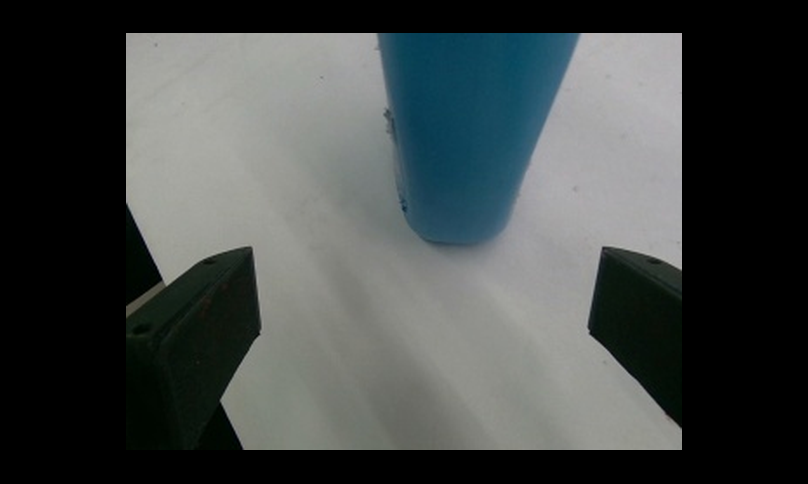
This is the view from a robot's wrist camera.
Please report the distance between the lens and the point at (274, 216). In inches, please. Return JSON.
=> {"answer_in": 6.7}
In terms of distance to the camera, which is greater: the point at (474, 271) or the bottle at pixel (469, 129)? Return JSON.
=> {"answer": "point at (474, 271)"}
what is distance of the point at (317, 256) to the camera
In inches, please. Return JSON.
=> {"answer_in": 6.3}
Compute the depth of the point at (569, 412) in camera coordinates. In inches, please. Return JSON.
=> {"answer_in": 5.2}
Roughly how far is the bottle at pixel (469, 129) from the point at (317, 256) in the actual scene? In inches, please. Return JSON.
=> {"answer_in": 3.7}
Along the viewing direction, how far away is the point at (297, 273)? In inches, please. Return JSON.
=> {"answer_in": 6.2}
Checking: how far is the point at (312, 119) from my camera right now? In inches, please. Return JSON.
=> {"answer_in": 7.5}
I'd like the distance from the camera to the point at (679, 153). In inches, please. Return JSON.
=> {"answer_in": 6.5}
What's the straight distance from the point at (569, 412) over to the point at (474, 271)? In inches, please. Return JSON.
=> {"answer_in": 2.3}
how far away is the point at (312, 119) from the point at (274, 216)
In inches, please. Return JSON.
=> {"answer_in": 2.2}
